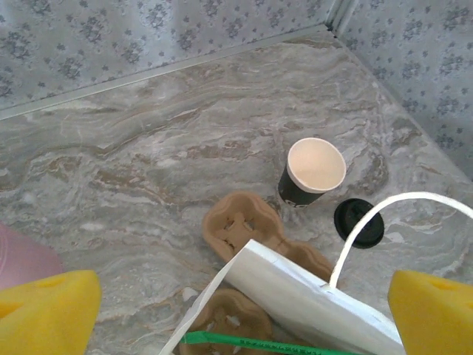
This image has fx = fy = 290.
With y measured upward from the image's bottom edge, which of the dark-walled paper cup near 314,170 or the brown pulp carrier near 230,322 comes first when sorting by y descending?
=> the dark-walled paper cup
After turning the picture upside down, would the brown pulp carrier near 230,322 end up nearer the bottom edge than the loose black lid near 351,214?
=> no
Which way should I push the dark-walled paper cup near 314,170 to get it closer to the brown pulp carrier near 230,322: right or left, from the camera's view?
=> left
From the camera's perspective, should a hand pushing the loose black lid near 351,214 sideways toward the gripper start on its left or right side?
=> right
If the dark-walled paper cup near 314,170 tows the brown pulp carrier near 230,322 behind it, which way is the pair heading in the image, right or left?
=> right
